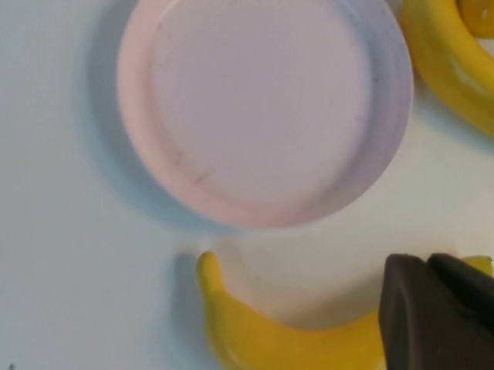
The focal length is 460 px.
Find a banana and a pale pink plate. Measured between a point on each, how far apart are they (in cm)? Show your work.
Banana: at (450, 59), depth ≈ 28.7 cm
Pale pink plate: at (265, 108), depth ≈ 30.6 cm
Difference across the image ≈ 11.5 cm
Depth difference = 30.6 − 28.7 = 1.9 cm
Straight-line distance = √(difference across the image² + depth difference²) = √(11.5² + 1.9²) = 11.7 cm
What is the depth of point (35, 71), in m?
0.297
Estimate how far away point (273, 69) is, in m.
0.311
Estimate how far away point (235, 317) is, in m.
0.252
